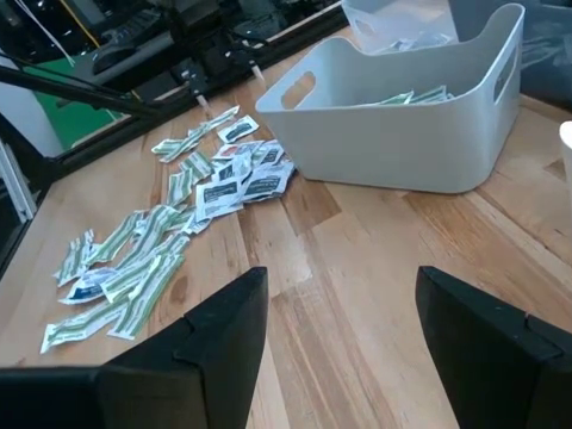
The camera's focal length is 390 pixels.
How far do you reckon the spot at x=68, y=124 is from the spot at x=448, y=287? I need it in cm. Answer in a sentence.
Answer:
I get 344.2 centimetres.
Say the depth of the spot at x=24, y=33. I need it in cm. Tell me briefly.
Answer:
Estimated at 327.2 centimetres.
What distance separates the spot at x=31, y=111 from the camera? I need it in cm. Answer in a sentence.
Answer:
It's roughly 280.8 centimetres from the lens.
